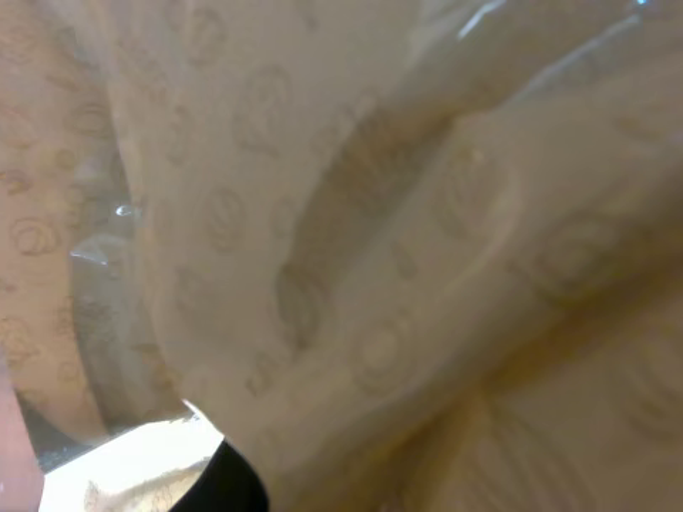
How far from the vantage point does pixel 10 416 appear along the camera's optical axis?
0.103m

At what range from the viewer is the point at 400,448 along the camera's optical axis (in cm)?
6.2

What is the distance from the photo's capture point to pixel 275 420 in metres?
0.069

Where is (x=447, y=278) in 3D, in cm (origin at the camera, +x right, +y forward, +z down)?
(1.3, 5.5, 0.3)

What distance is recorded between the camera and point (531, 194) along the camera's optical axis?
5.1 centimetres

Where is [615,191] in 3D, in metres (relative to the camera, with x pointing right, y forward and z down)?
(0.030, 0.050, -0.007)

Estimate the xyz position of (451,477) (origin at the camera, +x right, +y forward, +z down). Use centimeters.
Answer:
(1.4, 5.7, 2.8)

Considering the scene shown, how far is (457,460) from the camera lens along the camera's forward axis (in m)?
0.057

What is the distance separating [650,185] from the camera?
0.049 metres

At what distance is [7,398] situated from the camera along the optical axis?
101mm

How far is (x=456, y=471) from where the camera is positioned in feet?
0.186

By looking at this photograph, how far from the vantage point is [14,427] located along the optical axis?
0.342 feet
